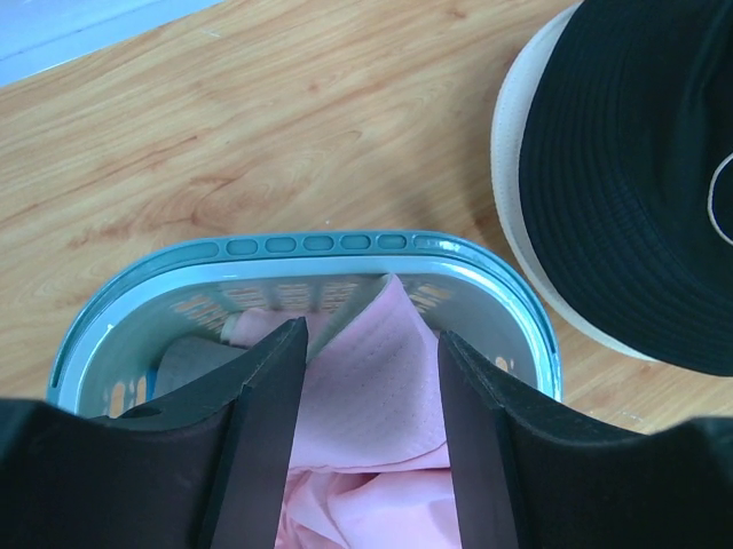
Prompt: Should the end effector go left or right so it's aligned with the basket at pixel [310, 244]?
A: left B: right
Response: A

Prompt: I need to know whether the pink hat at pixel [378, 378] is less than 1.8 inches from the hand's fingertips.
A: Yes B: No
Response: A

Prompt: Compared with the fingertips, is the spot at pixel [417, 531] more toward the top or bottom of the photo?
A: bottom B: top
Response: A

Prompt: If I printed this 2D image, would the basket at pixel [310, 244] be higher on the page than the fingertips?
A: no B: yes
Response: B

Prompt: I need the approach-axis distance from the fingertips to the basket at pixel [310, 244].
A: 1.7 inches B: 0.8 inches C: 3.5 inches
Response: A

